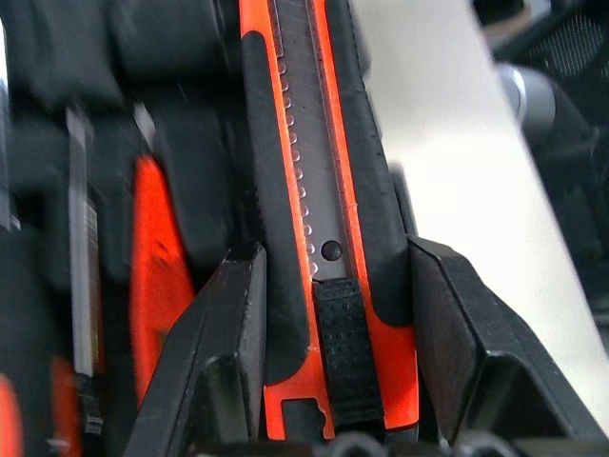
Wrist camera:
> How far away does the orange-and-black utility knife at (318, 219) sit from the point where this was shot?
0.10 metres
> How far away does the point at (120, 326) sit from the point where this was shot?
0.11 metres
> How far away does the point at (294, 307) sit from the point where this was shot?
0.09 metres
> How far away does the point at (559, 301) sit from the point where this was shot?
0.15 metres
> How far away does the point at (525, 56) sit from the point where this was shot?
0.52 metres
> How far away does the point at (224, 276) sit from the point where this was shot?
0.08 metres
> distance from camera to the point at (300, 364)?
0.09 metres
